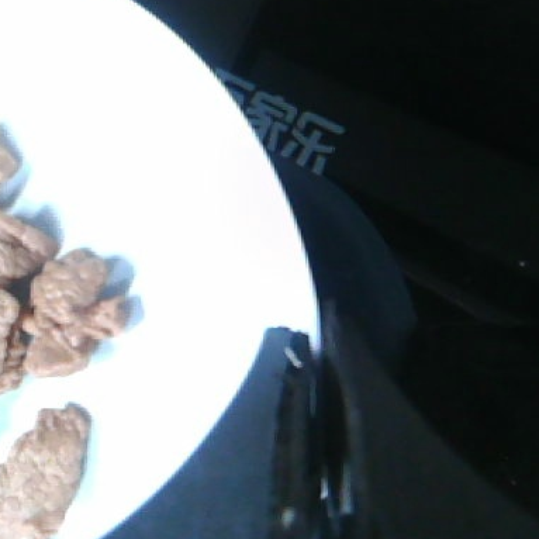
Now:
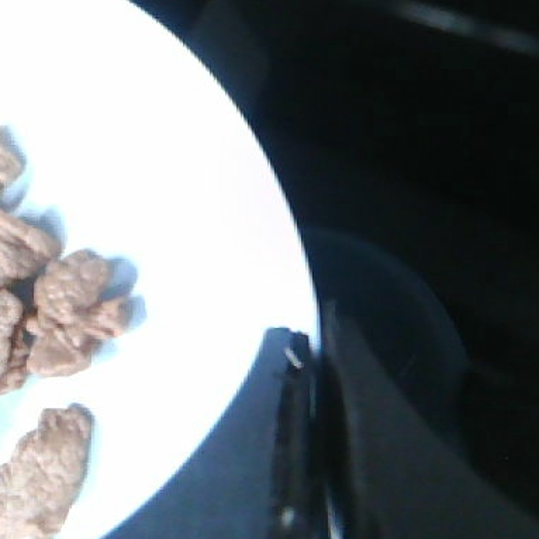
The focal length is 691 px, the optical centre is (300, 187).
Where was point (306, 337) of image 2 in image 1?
on the gripper
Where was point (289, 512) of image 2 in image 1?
on the gripper
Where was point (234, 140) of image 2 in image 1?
moved
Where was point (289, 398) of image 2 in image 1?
on the gripper
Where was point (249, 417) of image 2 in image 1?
on the gripper
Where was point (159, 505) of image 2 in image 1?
on the gripper
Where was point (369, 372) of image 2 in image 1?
on the gripper
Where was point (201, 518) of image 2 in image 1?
on the gripper
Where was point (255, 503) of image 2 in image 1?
on the gripper
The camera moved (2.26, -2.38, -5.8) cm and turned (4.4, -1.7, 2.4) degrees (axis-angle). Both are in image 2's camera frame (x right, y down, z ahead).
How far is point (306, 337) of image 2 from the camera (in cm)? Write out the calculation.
Same point in image 1: it moves with the camera, so can't triangulate
Depth by eye ~ 10.6 cm
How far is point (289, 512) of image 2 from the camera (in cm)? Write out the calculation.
Same point in image 1: it moves with the camera, so can't triangulate
Depth by eye ~ 6.6 cm
